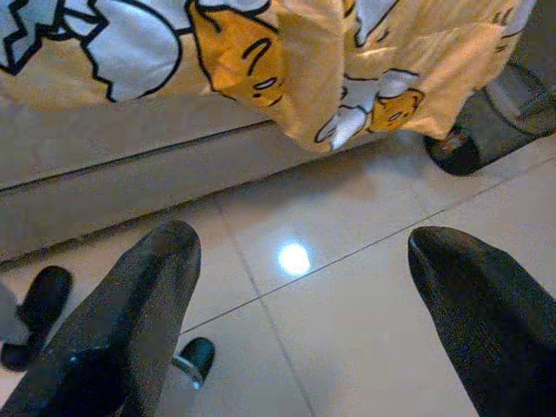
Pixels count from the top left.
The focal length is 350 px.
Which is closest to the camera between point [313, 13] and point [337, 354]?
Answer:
Point [313, 13].
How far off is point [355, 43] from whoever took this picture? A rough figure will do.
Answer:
19 inches.
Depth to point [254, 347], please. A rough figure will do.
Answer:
28 inches.
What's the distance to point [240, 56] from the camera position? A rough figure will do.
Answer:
16 inches.
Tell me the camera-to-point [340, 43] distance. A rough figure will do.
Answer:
17 inches.
